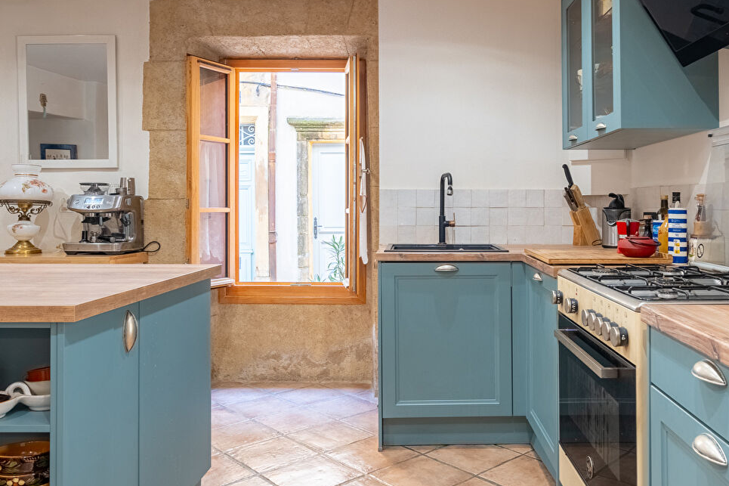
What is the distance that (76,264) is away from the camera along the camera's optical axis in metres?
2.71

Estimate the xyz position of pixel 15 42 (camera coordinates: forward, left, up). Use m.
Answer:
(3.95, 2.13, 1.25)

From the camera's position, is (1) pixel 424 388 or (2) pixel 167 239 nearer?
(1) pixel 424 388

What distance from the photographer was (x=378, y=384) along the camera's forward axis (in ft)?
9.27

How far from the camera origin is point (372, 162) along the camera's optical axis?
147 inches

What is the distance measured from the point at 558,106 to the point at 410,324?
157 cm

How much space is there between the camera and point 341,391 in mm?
3802

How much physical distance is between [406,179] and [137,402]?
2.05 m

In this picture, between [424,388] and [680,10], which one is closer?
[680,10]

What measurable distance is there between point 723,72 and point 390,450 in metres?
2.18

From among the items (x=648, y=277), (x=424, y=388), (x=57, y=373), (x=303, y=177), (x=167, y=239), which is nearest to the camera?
(x=57, y=373)

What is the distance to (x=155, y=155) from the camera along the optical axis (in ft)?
12.7

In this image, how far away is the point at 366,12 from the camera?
11.9ft

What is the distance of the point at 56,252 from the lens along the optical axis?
3946mm

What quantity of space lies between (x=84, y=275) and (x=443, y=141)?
6.65 ft

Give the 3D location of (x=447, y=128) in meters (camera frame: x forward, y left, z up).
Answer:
(3.36, -0.49, 0.67)

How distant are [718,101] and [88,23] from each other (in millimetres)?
3621

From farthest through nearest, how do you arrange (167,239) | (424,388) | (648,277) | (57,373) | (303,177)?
(303,177), (167,239), (424,388), (648,277), (57,373)

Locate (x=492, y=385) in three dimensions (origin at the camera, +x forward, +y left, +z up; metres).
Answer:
(2.74, -0.61, -0.67)

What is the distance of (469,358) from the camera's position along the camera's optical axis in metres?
2.74

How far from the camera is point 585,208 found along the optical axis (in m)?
3.06

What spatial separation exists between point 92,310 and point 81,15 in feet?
10.2

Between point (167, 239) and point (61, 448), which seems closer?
point (61, 448)
